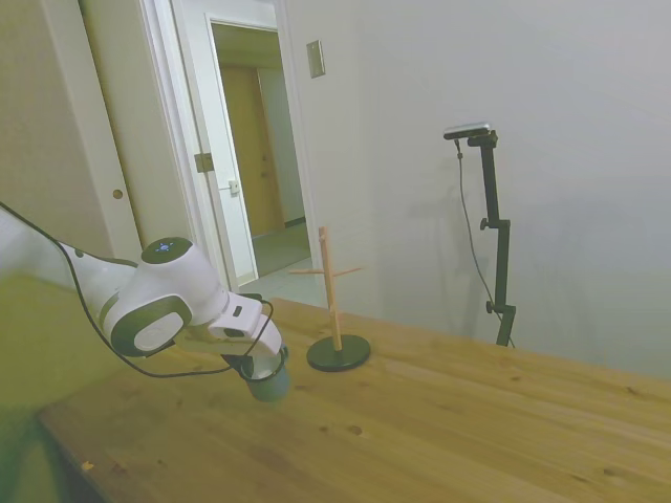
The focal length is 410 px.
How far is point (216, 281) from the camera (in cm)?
64.6
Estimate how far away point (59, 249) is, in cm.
56.4
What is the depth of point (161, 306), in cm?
57.6
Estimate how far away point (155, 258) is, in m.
0.579
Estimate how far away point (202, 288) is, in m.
0.618
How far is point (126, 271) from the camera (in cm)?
64.5
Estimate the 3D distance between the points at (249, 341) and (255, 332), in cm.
3.6
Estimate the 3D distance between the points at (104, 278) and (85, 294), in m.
0.036
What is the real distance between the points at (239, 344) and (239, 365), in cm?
9.1
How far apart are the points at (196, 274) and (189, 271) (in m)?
0.013
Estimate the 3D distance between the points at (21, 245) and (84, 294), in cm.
19.5
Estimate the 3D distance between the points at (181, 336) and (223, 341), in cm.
8.2
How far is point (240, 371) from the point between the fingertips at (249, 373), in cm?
2.9
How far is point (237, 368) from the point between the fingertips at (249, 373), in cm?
4.0
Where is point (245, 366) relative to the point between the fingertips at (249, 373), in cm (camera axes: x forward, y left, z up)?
-4.3, -0.3, 2.7
